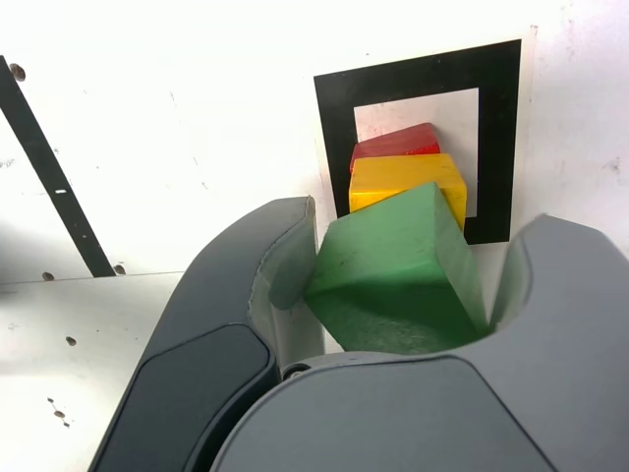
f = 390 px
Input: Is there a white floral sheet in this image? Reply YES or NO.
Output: NO.
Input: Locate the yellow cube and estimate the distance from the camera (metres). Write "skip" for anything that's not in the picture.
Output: 403,183, 0.137 meters
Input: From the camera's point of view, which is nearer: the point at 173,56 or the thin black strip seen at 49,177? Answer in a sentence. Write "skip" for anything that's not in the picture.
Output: It looks like the point at 173,56 is nearer.
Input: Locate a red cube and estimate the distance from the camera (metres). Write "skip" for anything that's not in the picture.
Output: 393,144, 0.183 meters
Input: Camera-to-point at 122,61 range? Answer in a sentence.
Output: I'd estimate 0.205 meters.
